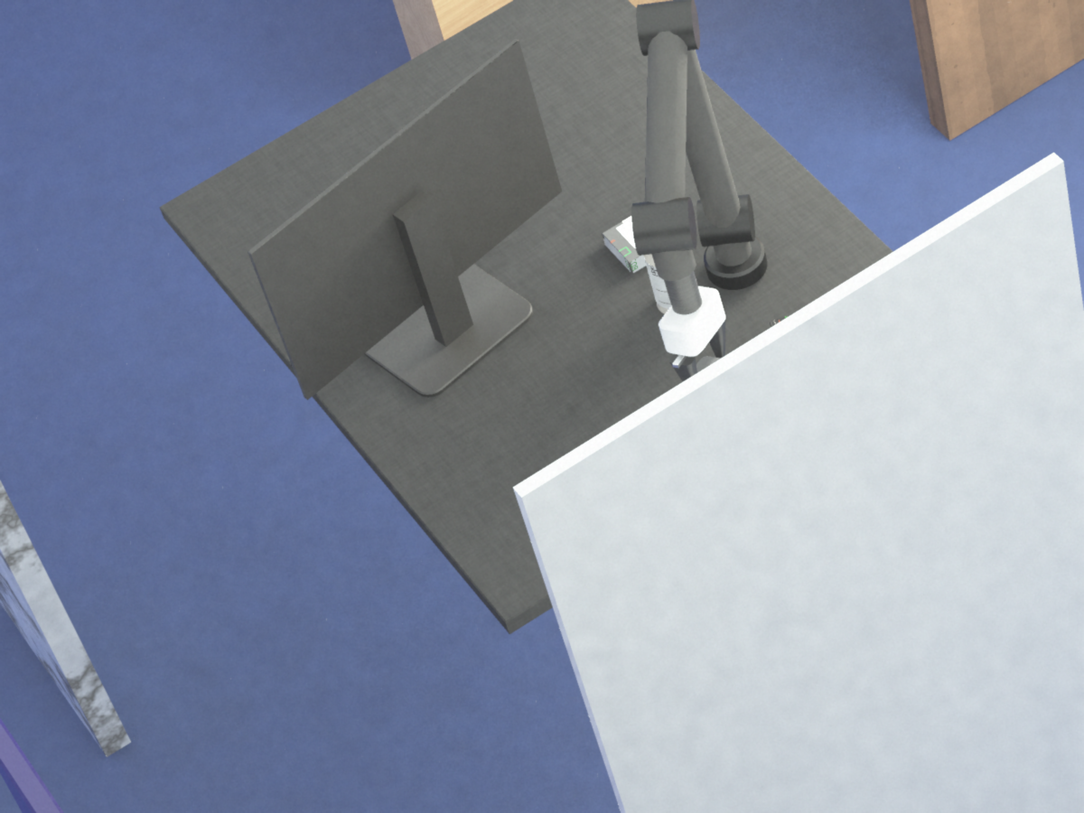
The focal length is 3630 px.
Input: the depth at the monitor @ (415,240) in feet? Roughly is fine.
Output: 17 ft
Input: I need the actual distance from the spot at (297,739) to the monitor @ (415,240), not the on-screen one. Measure in feet. Roughly is fine.
Output: 4 ft
Input: How far does the camera sit from the spot at (510,208) in feet? Roughly is fine.
Output: 17 ft
Input: camera to the spot at (297,739) distance pls
Measure in feet. Roughly is fine.
Output: 20 ft
Input: Depth reading at the spot at (345,287) in feet? Roughly is fine.
Output: 17 ft
Input: how far away is the spot at (1080,541) from the spot at (658,294)
Measure in feet. Roughly is fine.
Output: 2 ft
Input: Of the spot at (110,676) and the spot at (1080,541), which lies nearer to the camera?
Output: The spot at (1080,541)
